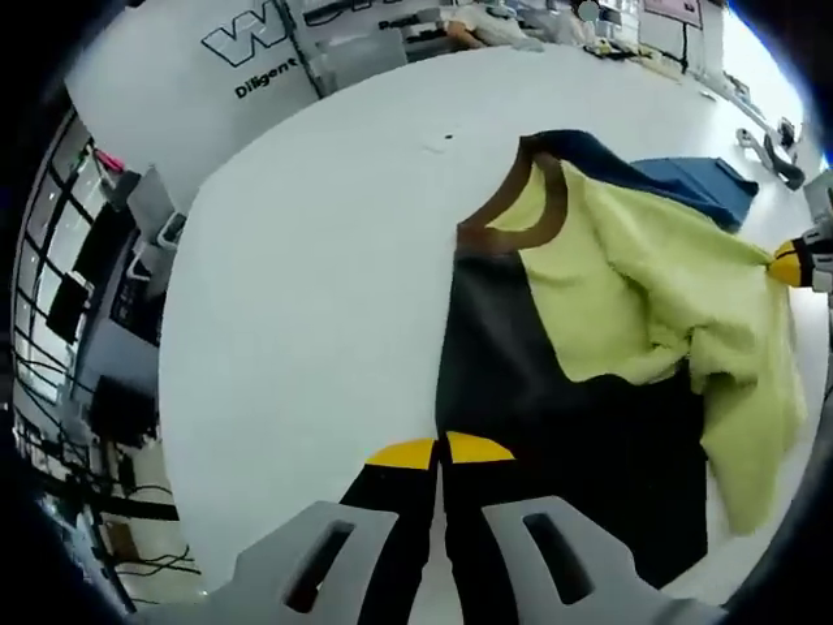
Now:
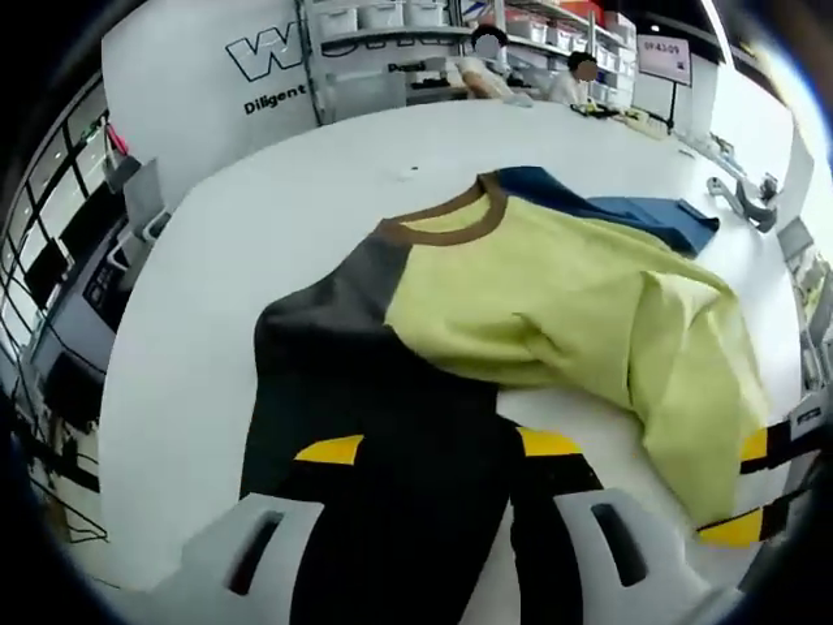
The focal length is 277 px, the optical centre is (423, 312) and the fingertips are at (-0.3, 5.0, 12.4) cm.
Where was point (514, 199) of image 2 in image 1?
[569, 171]
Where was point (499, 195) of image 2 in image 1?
[550, 165]
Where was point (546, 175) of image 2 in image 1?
[589, 139]
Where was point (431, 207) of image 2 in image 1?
[494, 194]
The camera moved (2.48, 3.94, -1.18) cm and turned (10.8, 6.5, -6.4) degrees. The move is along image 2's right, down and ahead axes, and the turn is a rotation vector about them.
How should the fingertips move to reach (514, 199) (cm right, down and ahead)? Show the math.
In image 1: (569, 171)
Lens distortion: too large to triangulate
Estimated depth ≈ 24.2 cm
Right of the camera ≈ 8.9 cm
Down from the camera ≈ -10.9 cm
Offset = (right, down, depth) - fingertips = (8.9, -10.9, 24.2) - (-0.3, 5.0, 12.4) = (9.2, -15.9, 11.8) cm
Between the fingers? no
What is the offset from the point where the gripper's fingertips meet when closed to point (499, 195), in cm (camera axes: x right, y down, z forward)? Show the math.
In image 1: (550, 165)
Lens distortion: too large to triangulate
Estimated depth ≈ 24.9 cm
Right of the camera ≈ 7.5 cm
Down from the camera ≈ -11.5 cm
Offset = (right, down, depth) - fingertips = (7.5, -11.5, 24.9) - (-0.3, 5.0, 12.4) = (7.8, -16.5, 12.5) cm
Between the fingers? no
